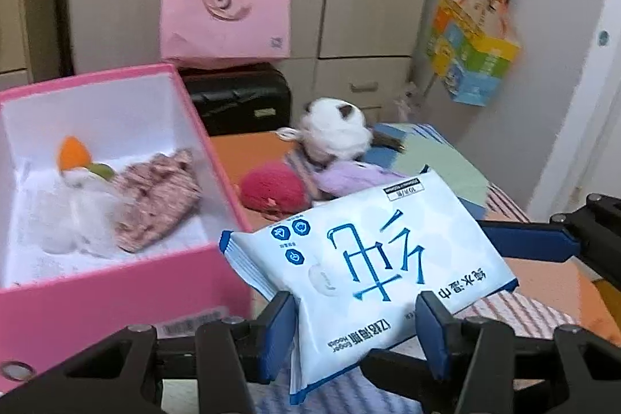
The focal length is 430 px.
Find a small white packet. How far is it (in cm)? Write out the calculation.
Location: (355, 259)
Edges: (329, 202), (403, 340)
Span in pixels = √((403 - 329)² + (340 - 202)²) = 157 px
True span ≈ 7.0 cm
Distance = focal length · true span / span in pixels = 430 · 7.0 / 157 = 19.2 cm
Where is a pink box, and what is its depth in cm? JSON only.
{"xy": [10, 301], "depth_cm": 16.3}
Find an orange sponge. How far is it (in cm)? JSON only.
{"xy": [73, 154], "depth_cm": 37.8}
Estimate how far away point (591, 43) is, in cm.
74.5
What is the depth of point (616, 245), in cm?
15.6
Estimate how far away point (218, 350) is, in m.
0.087
